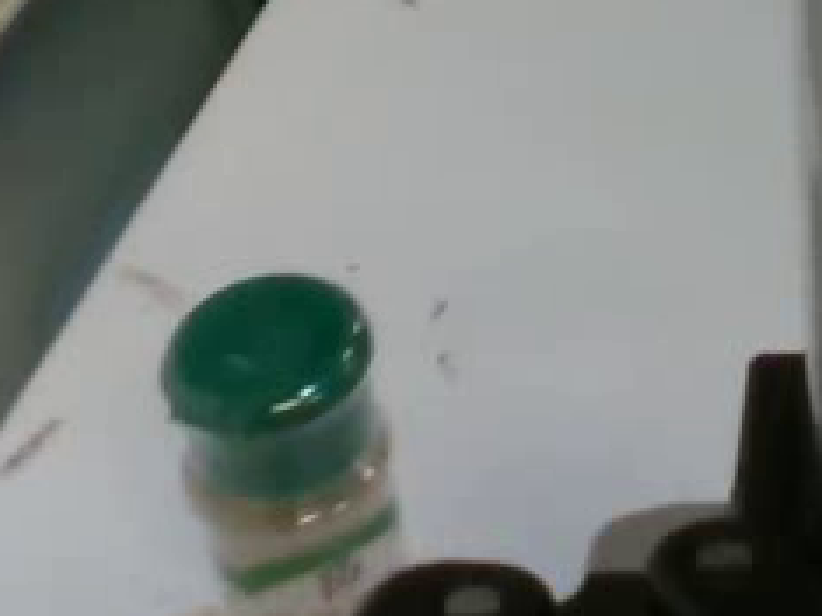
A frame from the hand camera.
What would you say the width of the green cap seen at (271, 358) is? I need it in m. 0.033 m, roughly.
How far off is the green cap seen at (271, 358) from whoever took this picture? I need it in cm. Depth: 37.2 cm.
